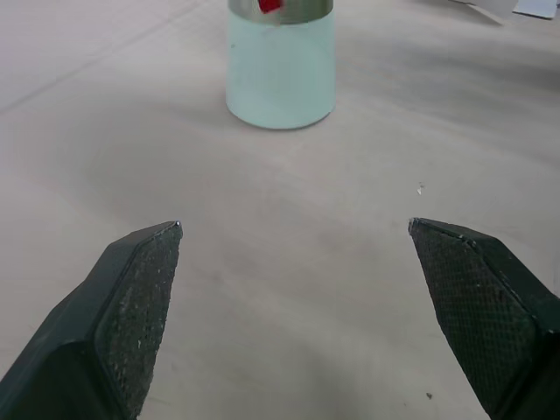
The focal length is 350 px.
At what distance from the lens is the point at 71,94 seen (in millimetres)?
257

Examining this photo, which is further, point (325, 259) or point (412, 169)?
point (412, 169)

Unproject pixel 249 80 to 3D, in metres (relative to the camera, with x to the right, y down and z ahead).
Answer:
(-0.019, -0.081, 0.216)

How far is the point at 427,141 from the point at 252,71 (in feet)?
0.399

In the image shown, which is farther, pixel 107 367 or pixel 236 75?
pixel 236 75

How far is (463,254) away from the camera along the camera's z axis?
77mm

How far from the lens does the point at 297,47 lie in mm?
200

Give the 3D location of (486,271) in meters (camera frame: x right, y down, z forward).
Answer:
(0.042, 0.013, 0.069)

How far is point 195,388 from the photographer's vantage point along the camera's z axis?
0.117 m

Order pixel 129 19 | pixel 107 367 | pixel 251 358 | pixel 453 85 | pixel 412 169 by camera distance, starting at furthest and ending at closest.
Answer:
pixel 129 19 > pixel 453 85 > pixel 412 169 > pixel 251 358 > pixel 107 367

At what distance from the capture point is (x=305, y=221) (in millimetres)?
179

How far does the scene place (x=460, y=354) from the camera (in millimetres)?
78

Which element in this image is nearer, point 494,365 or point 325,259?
point 494,365

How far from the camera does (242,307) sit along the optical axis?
146 millimetres

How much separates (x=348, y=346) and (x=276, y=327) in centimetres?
2.9

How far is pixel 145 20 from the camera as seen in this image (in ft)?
1.122

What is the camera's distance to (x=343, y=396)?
0.123 metres

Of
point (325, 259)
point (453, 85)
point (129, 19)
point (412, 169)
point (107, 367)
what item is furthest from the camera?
point (129, 19)

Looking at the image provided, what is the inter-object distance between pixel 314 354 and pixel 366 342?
2.1 cm

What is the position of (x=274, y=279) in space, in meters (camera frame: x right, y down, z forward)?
(-0.002, 0.032, 0.156)

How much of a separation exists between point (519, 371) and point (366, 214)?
12.5cm

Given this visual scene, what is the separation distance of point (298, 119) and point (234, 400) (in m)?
0.170

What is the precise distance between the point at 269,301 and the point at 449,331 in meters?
0.081
